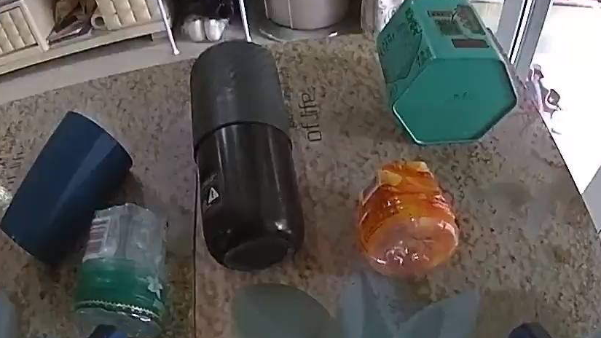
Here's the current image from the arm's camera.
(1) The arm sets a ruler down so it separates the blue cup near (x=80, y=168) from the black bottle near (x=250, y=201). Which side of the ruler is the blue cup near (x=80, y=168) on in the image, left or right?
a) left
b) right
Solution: a) left
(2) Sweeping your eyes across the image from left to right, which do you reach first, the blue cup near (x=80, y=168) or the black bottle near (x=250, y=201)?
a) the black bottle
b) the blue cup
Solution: b) the blue cup
